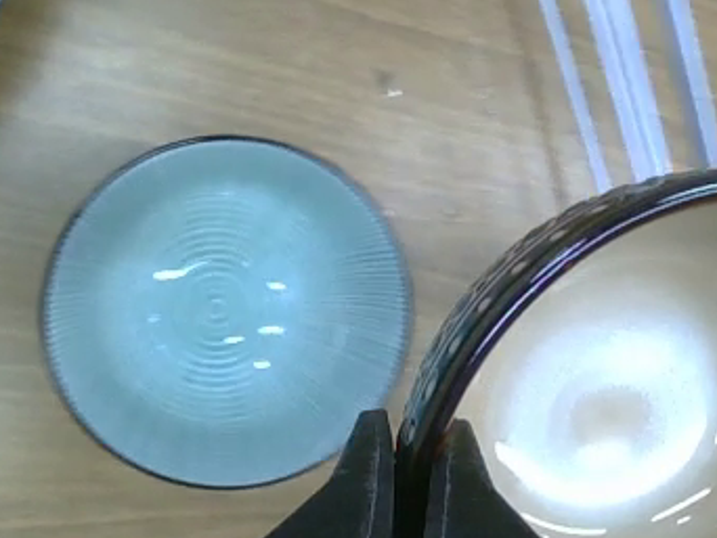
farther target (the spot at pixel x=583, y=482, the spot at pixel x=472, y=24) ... the spot at pixel x=472, y=24
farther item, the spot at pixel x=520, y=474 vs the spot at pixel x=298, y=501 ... the spot at pixel x=298, y=501
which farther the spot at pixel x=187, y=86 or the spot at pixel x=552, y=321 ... the spot at pixel x=187, y=86
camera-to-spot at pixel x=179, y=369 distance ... 30 cm
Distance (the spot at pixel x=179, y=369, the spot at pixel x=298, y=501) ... 8 cm
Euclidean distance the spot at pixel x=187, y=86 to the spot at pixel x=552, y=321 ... 19 cm
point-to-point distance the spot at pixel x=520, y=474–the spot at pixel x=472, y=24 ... 21 cm
